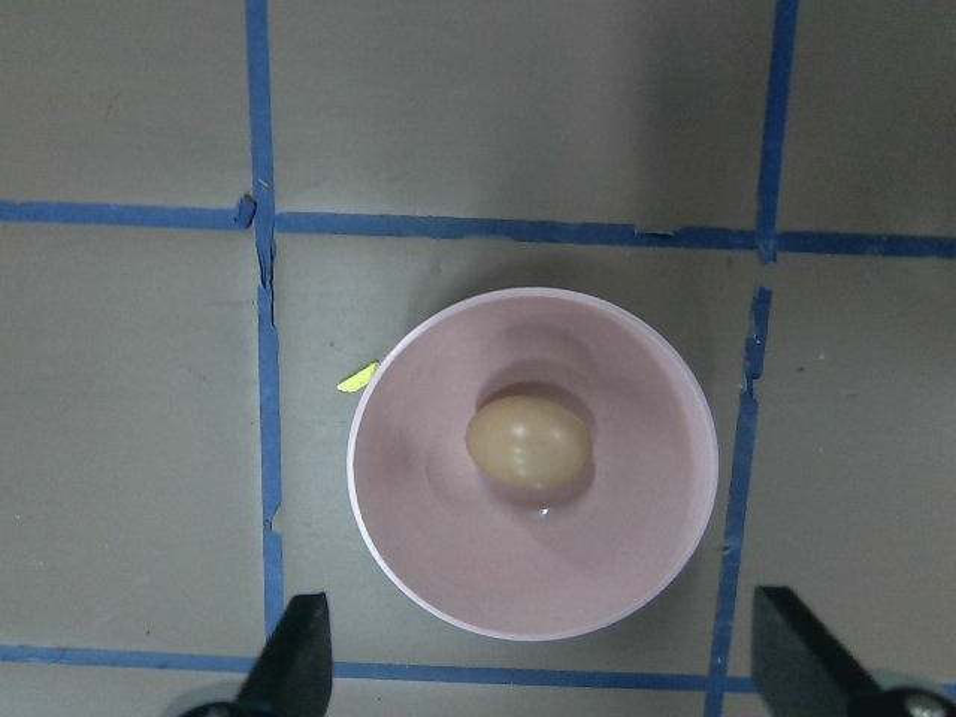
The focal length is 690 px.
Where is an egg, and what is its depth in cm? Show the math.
Position in the image: (532, 444)
Opposite edges: (466, 443), (592, 443)
Span in pixels = 592 − 466 = 126 px
Real span ≈ 5.7 cm
Distance = focal length × real span / span in pixels = 690 × 5.7 / 126 = 31.2 cm
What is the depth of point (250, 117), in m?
0.317
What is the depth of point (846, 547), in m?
0.358
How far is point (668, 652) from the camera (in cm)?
37.2
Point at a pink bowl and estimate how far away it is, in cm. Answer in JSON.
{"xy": [510, 568], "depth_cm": 32.2}
